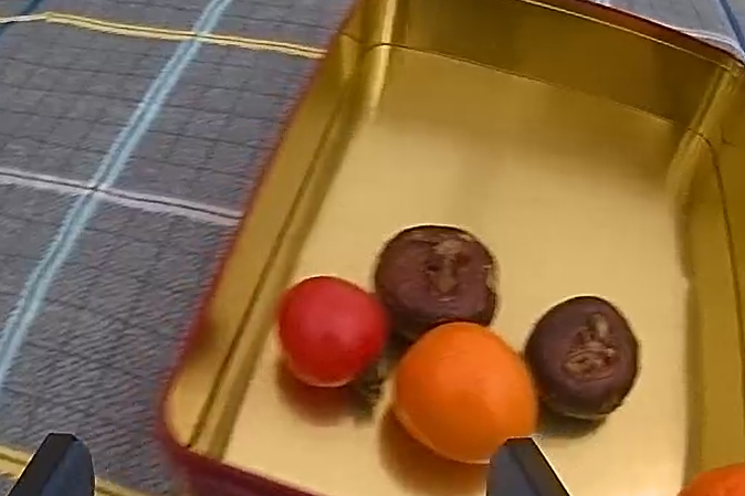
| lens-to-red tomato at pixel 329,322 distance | 0.186 metres |
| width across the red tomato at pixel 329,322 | 0.031 metres |
